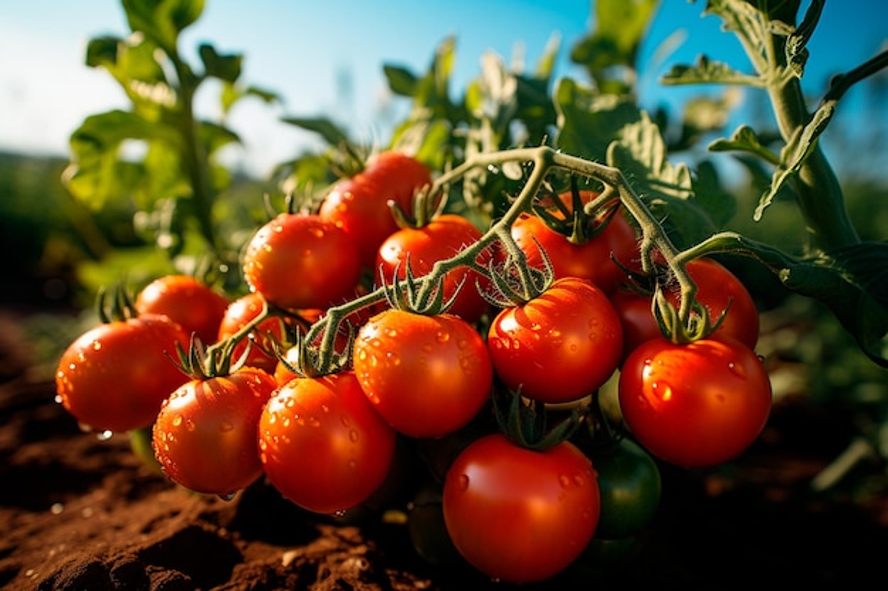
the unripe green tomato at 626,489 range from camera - 0.328 m
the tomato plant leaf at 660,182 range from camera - 0.370 m
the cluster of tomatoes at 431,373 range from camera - 0.289 m
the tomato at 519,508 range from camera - 0.289 m
